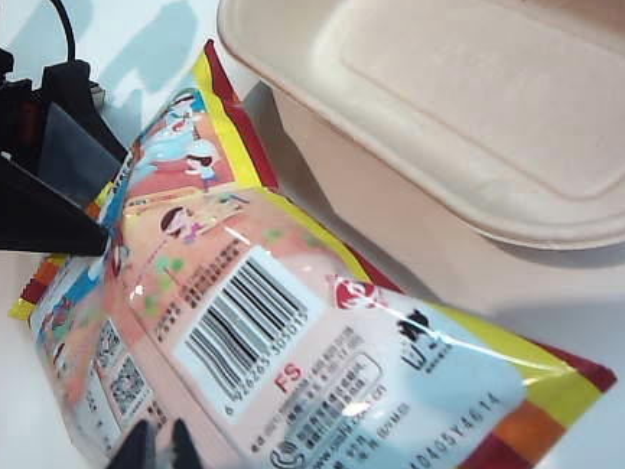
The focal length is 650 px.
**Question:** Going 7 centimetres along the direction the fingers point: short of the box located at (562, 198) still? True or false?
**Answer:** true

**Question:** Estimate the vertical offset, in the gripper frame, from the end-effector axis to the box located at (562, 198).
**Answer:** 2.8 centimetres down

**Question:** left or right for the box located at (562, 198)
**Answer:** right

